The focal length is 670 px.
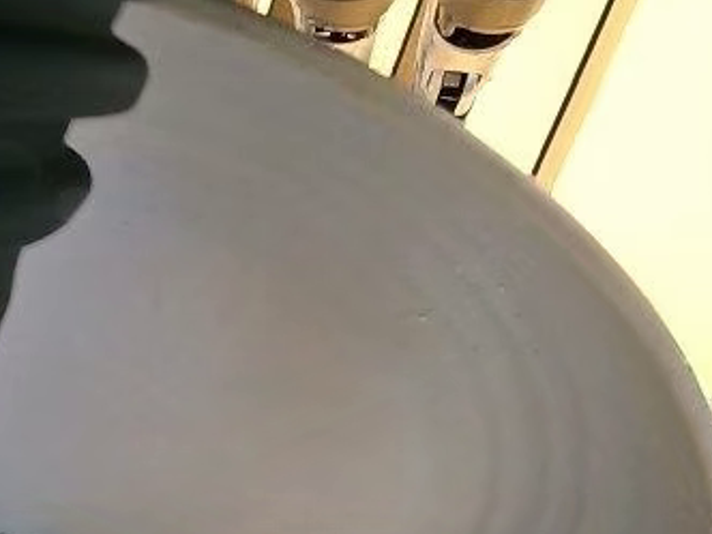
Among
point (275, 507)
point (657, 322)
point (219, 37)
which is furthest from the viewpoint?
point (275, 507)

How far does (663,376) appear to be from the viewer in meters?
0.108

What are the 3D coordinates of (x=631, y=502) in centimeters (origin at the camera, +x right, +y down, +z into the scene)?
(4.6, 4.0, 12.2)

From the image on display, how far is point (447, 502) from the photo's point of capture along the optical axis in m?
0.148

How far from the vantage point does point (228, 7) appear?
78 mm

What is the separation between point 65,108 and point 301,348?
0.263 ft

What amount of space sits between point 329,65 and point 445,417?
7.6cm

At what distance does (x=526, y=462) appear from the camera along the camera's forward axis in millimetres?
131

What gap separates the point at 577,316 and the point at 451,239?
26 millimetres

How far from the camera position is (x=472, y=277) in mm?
109

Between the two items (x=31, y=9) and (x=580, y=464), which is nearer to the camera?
(x=31, y=9)

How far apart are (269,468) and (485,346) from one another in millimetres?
65

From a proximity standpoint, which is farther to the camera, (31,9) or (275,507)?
(275,507)

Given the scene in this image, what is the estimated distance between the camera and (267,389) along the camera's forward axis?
144mm

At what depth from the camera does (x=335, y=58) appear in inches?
3.31

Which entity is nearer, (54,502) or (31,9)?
(31,9)

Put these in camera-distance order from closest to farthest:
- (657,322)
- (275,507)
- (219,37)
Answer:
(219,37)
(657,322)
(275,507)

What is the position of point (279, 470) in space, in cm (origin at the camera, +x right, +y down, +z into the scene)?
(-1.8, 4.8, 15.6)

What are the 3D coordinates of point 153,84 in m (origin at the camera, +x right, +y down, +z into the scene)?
(-0.028, -0.025, 0.093)

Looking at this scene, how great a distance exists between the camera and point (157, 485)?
153 millimetres

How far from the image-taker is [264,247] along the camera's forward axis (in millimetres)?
116

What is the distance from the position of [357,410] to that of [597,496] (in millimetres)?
45

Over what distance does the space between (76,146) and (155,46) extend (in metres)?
0.020
